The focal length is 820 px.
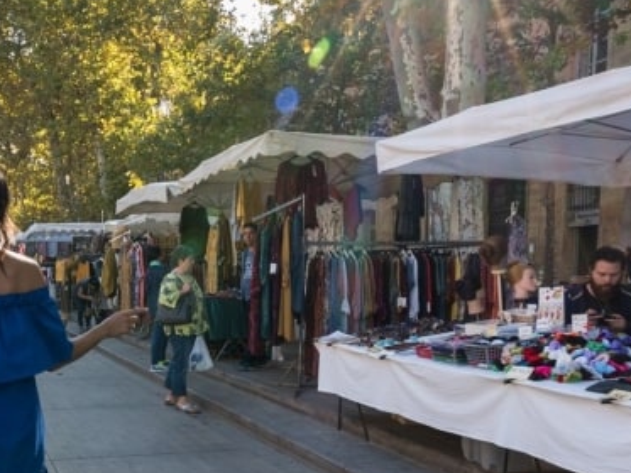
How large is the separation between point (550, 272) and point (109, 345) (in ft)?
39.4

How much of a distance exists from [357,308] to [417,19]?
248 inches

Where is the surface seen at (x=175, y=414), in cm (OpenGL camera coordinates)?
(-159, -201, -899)

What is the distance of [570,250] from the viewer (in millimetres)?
25116

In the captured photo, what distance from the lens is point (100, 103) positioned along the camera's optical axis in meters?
29.2

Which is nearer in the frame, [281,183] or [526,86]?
[281,183]

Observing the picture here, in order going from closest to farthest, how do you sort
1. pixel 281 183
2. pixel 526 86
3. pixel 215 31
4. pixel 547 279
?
pixel 281 183 → pixel 526 86 → pixel 547 279 → pixel 215 31

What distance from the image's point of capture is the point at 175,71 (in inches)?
1127

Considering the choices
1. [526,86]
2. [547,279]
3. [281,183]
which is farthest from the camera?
[547,279]

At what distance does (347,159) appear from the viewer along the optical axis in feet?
33.4

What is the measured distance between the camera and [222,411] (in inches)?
351

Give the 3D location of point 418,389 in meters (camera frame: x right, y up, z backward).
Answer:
(0.73, -1.17, -6.38)

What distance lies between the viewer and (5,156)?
1434 inches

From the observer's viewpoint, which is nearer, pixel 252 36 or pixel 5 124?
pixel 252 36

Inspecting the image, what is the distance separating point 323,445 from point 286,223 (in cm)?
358

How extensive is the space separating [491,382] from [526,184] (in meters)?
21.2

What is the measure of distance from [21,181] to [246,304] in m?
28.5

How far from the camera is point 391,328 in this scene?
8.05 m

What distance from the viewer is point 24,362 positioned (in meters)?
2.49

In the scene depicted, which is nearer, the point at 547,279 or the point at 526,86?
the point at 526,86

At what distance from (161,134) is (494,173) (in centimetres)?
1668

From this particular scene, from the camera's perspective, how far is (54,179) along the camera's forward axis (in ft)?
117

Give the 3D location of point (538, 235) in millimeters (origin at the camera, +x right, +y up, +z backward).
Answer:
(6178, -130, -25915)
